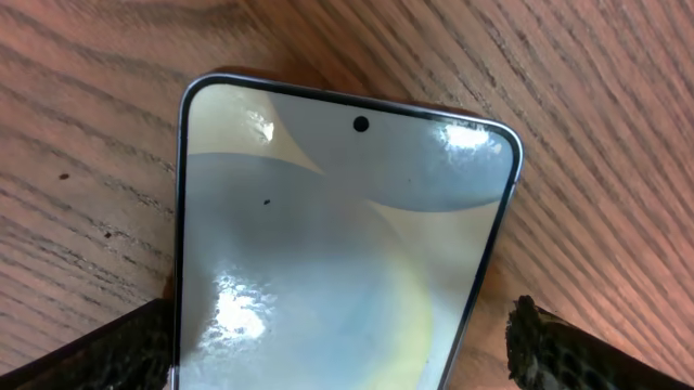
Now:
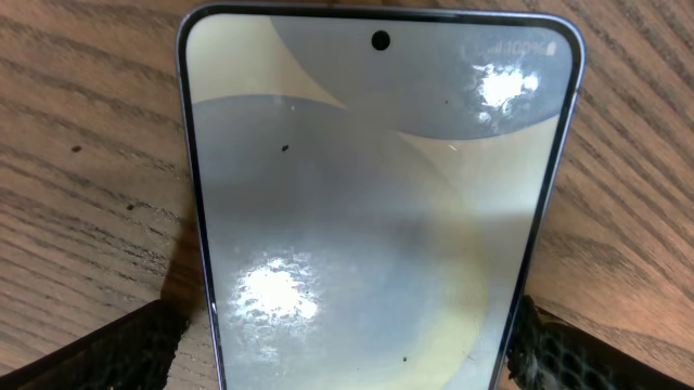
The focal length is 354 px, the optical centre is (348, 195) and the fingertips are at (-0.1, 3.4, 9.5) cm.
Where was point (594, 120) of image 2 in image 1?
[529, 203]
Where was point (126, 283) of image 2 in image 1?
[90, 306]
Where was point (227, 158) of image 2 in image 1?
[213, 204]
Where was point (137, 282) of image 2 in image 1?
[101, 306]
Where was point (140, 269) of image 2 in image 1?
[107, 294]
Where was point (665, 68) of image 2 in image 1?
[584, 170]
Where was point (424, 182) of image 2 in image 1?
[383, 241]
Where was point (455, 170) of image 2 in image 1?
[412, 236]
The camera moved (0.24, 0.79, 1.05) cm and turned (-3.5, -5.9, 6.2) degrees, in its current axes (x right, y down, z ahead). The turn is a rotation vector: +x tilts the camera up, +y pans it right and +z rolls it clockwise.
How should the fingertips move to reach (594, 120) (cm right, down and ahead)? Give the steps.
In image 1: (529, 203)
Lens distortion: small
Corrected for the turn = (529, 203) rotated by (3.5, 5.9, -6.2) degrees = (577, 158)
Parallax in y = 158 − 120 = 38 px
Pixels from centre = 158 − 195 = -37 px
Depth = (focal length × move down − pixels from centre × move ahead) / parallax = (354 × 0.79 − (-37) × 1.05) / 38 = (279.66 − (-38.85)) / 38 = 318.51 / 38 = 8.4 cm
Right of the camera = (x − centre x) × depth / focal length = (594 − 348) × 8.4 / 354 = 5.8 cm
Down from the camera = (y − centre y) × depth / focal length = (120 − 195) × 8.4 / 354 = -1.8 cm
Offset = (right, down, depth) − fingertips = (5.8, -1.8, 8.4) − (-0.1, 3.4, 9.5) = (5.9, -5.2, -1.1) cm
Would the fingertips close on that exact spot? no
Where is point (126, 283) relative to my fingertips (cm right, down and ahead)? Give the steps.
In image 1: (90, 306)
Lens distortion: small
Corrected for the turn = (90, 306) rotated by (3.5, 5.9, -6.2) degrees = (157, 300)
Parallax in x = 157 − 126 = 31 px
Pixels from centre = 157 − 348 = -191 px
Depth = (focal length × move right − pixels from centre × move ahead) / parallax = (354 × 0.24 − (-191) × 1.05) / 31 = (84.96 − (-200.55)) / 31 = 285.51 / 31 = 9.2 cm
Right of the camera = (x − centre x) × depth / focal length = (126 − 348) × 9.2 / 354 = -5.8 cm
Down from the camera = (y − centre y) × depth / focal length = (283 − 195) × 9.2 / 354 = 2.3 cm
Offset = (right, down, depth) − fingertips = (-5.8, 2.3, 9.2) − (-0.1, 3.4, 9.5) = (-5.7, -1.1, -0.3) cm
Would the fingertips close on that exact spot? no
